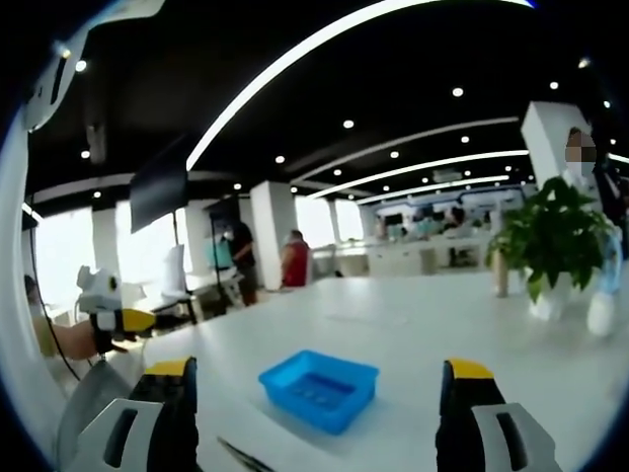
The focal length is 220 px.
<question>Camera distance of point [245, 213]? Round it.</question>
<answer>approximately 16 ft</answer>
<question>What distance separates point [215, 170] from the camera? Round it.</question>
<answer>approximately 12 ft</answer>
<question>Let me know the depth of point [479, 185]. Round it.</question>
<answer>approximately 14 ft</answer>
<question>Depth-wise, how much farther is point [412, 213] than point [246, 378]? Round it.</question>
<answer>approximately 15 ft</answer>
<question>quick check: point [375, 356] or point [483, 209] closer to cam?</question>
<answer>point [375, 356]</answer>
